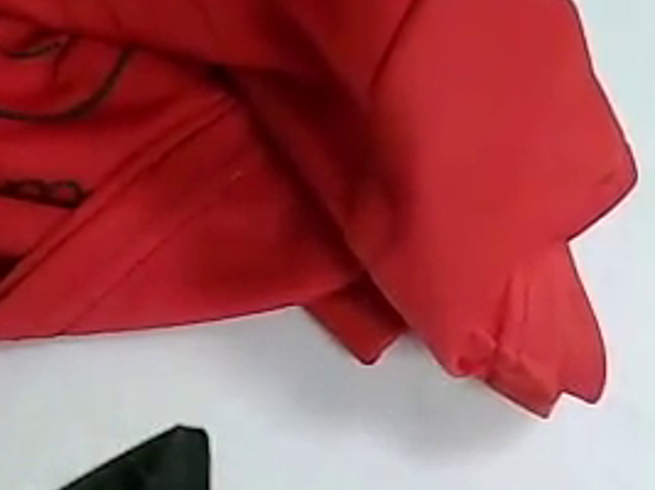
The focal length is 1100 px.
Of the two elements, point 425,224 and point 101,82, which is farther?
point 101,82

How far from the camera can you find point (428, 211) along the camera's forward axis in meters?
0.24

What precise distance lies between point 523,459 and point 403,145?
3.58 inches

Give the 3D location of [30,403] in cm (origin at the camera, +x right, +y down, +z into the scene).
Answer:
(-7.2, 3.8, 26.4)

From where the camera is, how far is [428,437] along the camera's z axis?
10.78 inches

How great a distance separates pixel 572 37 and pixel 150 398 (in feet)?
0.42

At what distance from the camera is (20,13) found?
10.86 inches

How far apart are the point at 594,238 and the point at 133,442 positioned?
0.433 ft

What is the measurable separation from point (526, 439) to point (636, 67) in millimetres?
112

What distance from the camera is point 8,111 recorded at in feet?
0.90

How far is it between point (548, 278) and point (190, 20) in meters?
0.10

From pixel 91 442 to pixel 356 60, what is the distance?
11.1 cm

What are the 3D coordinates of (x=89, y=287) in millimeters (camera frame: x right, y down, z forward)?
(-57, 10, 264)

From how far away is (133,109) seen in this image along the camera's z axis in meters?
0.28

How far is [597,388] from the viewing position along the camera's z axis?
0.26 meters

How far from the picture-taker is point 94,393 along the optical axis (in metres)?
0.27

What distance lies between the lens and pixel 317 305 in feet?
0.91

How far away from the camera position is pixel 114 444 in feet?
0.86

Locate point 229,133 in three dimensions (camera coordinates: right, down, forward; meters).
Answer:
(-0.024, -0.028, 0.276)

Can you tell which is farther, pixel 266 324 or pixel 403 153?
pixel 266 324
